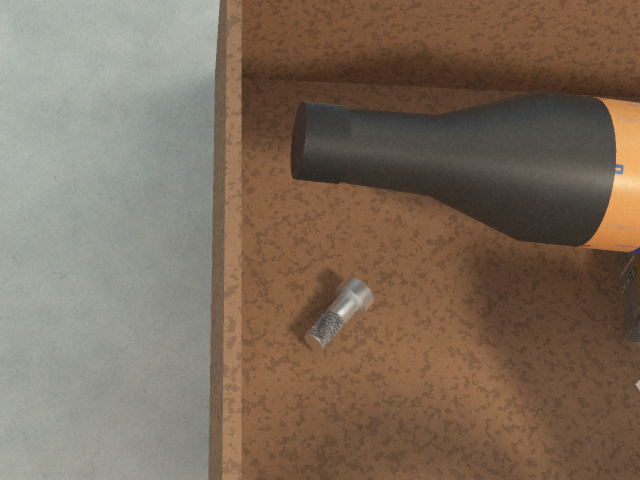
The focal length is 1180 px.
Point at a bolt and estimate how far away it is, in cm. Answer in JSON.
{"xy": [340, 312], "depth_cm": 48.8}
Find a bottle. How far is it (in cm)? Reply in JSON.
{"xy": [493, 162], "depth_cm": 44.3}
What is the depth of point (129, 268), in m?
0.51
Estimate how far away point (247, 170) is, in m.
0.54
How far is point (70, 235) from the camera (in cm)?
51.0
